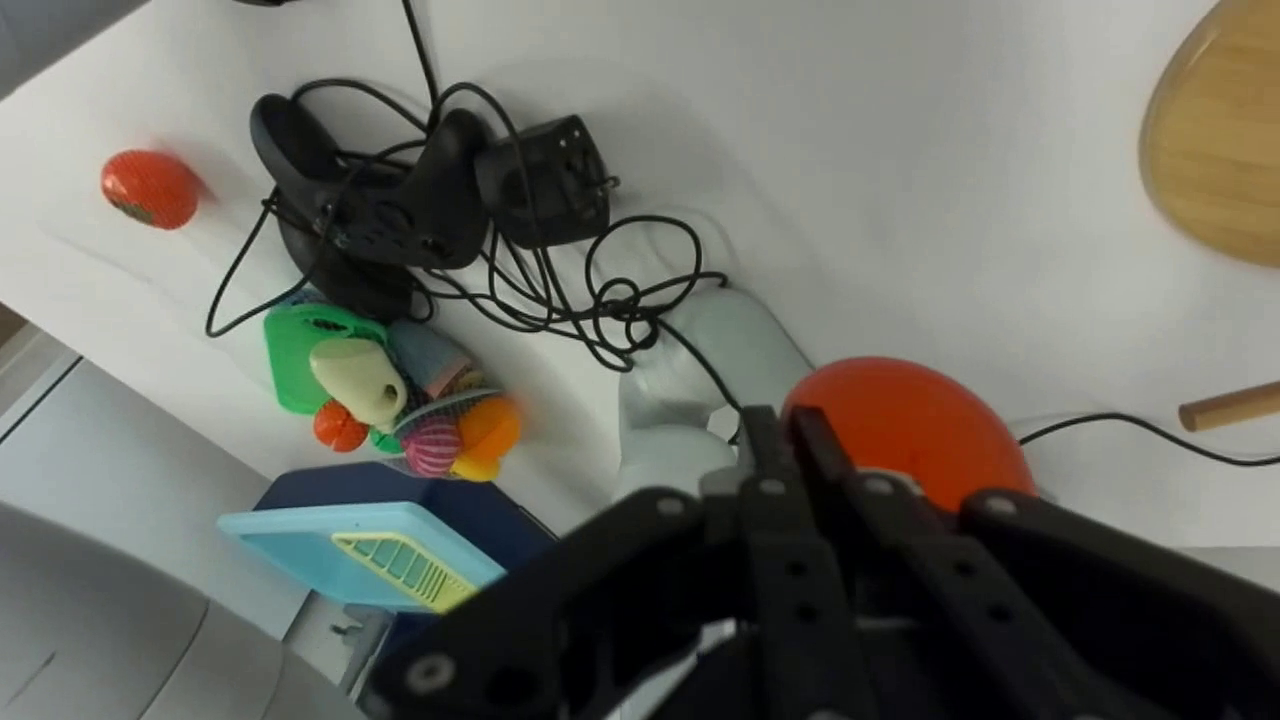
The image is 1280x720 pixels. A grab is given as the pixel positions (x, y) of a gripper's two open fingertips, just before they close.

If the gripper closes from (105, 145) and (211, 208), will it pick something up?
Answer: Yes

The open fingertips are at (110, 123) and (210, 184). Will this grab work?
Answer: No

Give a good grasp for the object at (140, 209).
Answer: [[111, 150], [207, 208]]

